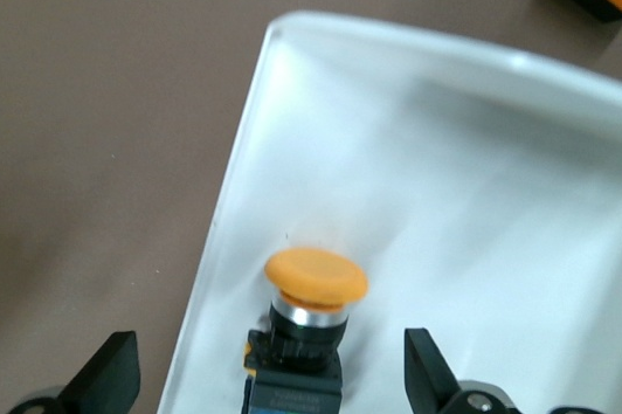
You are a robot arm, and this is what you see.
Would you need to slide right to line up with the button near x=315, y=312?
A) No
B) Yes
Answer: B) Yes
